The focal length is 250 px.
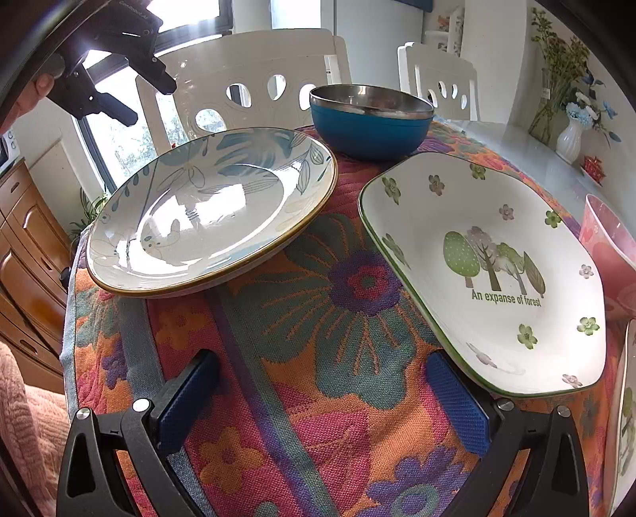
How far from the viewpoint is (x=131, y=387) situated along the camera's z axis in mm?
103

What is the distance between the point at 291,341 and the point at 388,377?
0.169 feet

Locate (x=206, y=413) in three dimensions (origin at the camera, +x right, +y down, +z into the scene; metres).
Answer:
(-0.055, 0.064, 0.098)

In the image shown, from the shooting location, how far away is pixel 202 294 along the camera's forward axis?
139 millimetres

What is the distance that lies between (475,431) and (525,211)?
208mm

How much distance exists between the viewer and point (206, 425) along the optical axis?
0.310ft

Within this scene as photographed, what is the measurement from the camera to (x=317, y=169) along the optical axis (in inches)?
6.62

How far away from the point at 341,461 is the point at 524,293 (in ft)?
0.548

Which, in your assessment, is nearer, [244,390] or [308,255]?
[244,390]

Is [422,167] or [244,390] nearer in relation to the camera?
[244,390]

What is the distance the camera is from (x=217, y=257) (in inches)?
5.78

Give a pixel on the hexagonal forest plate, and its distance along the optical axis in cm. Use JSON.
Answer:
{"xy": [513, 255], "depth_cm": 15.4}

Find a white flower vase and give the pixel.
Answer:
[571, 135]

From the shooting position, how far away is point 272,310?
132 mm

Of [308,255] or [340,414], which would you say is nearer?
[340,414]

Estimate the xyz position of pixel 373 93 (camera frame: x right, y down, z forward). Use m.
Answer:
(0.063, -0.222, 0.223)

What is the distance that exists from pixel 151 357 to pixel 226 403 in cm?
5.7

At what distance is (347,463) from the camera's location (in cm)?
8.5

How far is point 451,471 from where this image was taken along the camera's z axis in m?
0.077
